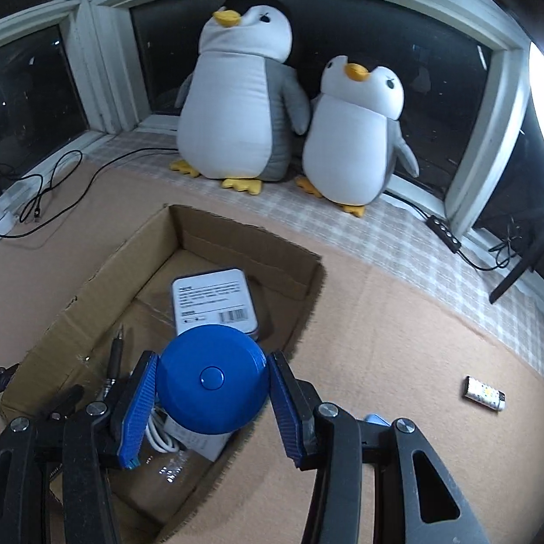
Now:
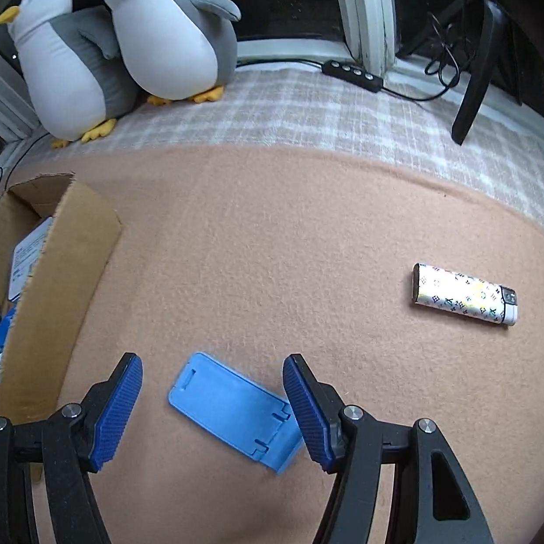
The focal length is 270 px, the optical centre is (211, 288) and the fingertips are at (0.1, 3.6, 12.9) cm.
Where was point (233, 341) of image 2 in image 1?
[389, 408]
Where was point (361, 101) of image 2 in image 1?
[448, 260]
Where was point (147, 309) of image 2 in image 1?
[333, 380]
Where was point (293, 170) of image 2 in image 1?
[417, 305]
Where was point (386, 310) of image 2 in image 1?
[452, 398]
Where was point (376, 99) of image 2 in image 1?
[454, 260]
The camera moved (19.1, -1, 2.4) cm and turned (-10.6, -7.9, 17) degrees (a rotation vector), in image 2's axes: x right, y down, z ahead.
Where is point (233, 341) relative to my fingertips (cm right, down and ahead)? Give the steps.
In image 1: (389, 408)
Lens distortion: too large to triangulate
Estimated depth ~ 14.8 cm
Right of the camera = (x - centre x) * depth / focal length = (233 - 211) * 14.8 / 270 = 1.2 cm
Down from the camera = (y - centre y) * depth / focal length = (341 - 288) * 14.8 / 270 = 2.9 cm
From the fingertips = (right, down, depth) - fingertips = (1.2, 2.9, 14.8) - (0.1, 3.6, 12.9) = (1.1, -0.7, 1.9) cm
If I closed now, would that point be between the fingertips? no
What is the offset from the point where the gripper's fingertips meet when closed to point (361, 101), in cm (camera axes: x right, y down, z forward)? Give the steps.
In image 1: (448, 260)
Lens distortion: too large to triangulate
Estimated depth ~ 17.6 cm
Right of the camera ~ 13.9 cm
Down from the camera ~ -17.2 cm
From the fingertips = (right, down, depth) - fingertips = (13.9, -17.2, 17.6) - (0.1, 3.6, 12.9) = (13.8, -20.8, 4.7) cm
If I closed now, would that point be between the fingertips? no
